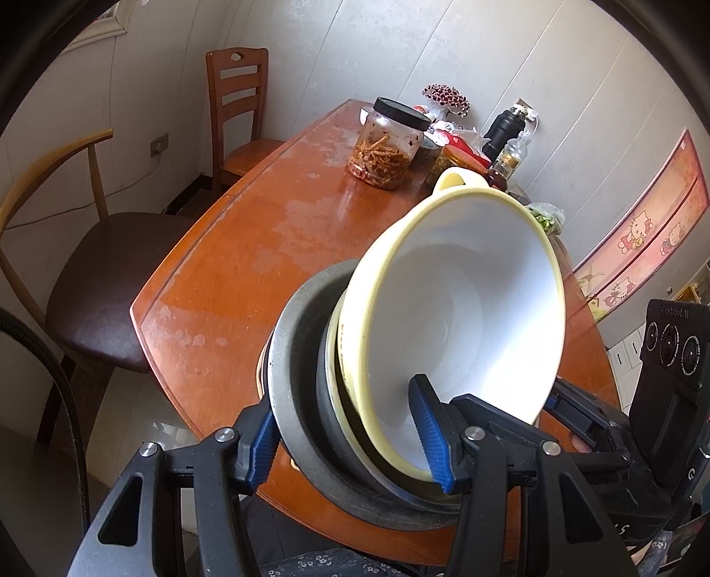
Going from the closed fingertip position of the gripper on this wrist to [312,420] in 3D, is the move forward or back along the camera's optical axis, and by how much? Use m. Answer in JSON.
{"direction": "back", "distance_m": 0.037}

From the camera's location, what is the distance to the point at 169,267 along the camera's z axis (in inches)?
8.11

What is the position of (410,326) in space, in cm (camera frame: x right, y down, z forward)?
(2.7, 0.7, 12.4)

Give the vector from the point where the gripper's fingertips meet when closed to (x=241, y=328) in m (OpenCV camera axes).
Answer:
(-0.087, -0.021, 0.071)

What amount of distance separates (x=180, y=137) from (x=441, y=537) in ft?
4.790

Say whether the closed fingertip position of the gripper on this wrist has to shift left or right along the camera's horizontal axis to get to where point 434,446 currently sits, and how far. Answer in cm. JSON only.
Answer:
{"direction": "right", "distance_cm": 2.8}

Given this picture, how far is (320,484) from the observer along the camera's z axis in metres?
0.082

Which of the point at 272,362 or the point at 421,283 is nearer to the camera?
the point at 272,362

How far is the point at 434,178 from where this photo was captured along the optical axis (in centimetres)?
47.3

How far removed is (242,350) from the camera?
0.192 meters

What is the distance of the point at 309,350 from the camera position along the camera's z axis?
10.7 cm

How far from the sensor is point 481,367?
5.22 inches

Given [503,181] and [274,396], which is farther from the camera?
[503,181]

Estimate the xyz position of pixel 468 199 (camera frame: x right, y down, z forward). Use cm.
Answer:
(4.5, -4.3, 9.2)

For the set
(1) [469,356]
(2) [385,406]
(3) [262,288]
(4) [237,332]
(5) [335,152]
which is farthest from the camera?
(5) [335,152]

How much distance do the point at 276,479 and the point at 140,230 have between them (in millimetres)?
744

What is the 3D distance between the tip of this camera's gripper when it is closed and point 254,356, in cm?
9.6

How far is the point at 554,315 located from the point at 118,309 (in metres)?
0.694

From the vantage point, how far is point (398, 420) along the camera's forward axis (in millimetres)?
118

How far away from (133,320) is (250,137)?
50.27 inches

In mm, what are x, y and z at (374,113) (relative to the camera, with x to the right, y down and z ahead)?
(34, -294, 330)

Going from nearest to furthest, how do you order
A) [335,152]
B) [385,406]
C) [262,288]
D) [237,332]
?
1. [385,406]
2. [237,332]
3. [262,288]
4. [335,152]

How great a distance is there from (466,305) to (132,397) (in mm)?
1036

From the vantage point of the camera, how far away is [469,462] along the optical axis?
0.220ft

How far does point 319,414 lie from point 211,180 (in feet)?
5.165

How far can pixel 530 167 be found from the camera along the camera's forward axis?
101.5cm

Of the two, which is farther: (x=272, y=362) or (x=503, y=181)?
(x=503, y=181)
